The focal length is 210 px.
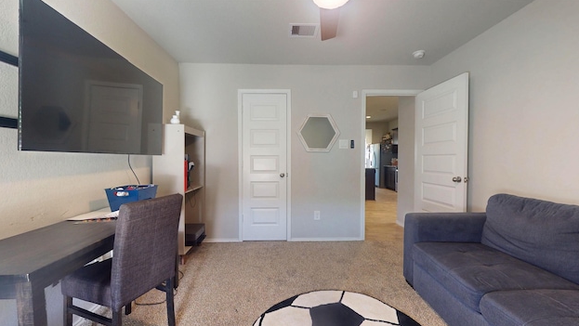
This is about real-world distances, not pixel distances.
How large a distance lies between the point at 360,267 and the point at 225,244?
1.65 m

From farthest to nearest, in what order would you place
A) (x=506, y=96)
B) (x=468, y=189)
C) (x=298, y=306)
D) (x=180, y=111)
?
(x=180, y=111) > (x=468, y=189) > (x=506, y=96) > (x=298, y=306)

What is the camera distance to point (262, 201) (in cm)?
287

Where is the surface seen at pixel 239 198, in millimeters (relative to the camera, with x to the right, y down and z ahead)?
(-672, 474, 2842)

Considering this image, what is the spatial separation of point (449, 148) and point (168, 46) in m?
3.30

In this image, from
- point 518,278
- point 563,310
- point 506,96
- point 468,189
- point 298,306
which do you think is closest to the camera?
point 563,310

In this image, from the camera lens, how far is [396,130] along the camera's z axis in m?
7.29

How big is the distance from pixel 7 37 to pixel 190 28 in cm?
126

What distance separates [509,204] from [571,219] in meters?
0.33

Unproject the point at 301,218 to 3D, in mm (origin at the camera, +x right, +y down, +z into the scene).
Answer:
(162, 755, 2877)

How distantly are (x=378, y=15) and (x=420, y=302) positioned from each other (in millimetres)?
2365

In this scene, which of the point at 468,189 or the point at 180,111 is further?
the point at 180,111

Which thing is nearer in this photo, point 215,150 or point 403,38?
point 403,38

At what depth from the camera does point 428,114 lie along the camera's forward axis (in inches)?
104

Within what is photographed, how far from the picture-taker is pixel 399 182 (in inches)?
145

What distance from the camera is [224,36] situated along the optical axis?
7.05 ft

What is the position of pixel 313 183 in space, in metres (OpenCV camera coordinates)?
(0.33, 0.28, 2.89)

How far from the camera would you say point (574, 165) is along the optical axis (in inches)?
58.2

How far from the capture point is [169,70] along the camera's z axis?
2539 mm

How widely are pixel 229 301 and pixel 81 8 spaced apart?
234cm

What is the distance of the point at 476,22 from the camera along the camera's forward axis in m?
1.95

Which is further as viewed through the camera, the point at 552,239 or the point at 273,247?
the point at 273,247

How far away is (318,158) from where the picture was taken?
9.46 ft
